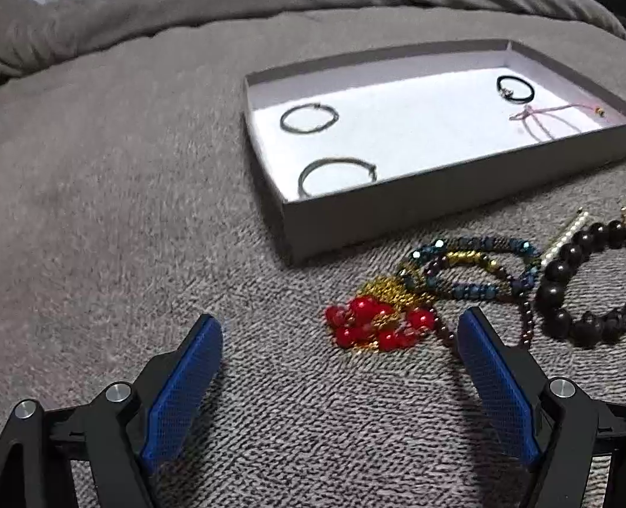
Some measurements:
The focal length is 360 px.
- I need to know which of the spot at (x=290, y=415) and the spot at (x=525, y=461) is farther from the camera.
- The spot at (x=290, y=415).
- I'm checking: the spot at (x=577, y=9) further than 44cm from the camera?
- Yes.
- Please identify which of the spot at (x=519, y=4) and the spot at (x=93, y=107) is nearest the camera.
- The spot at (x=93, y=107).
- I'm checking: the spot at (x=170, y=191) further than 51cm from the camera?
- No.
- The spot at (x=512, y=284) is how far from the camera? Roughly is fine.
- 15cm.
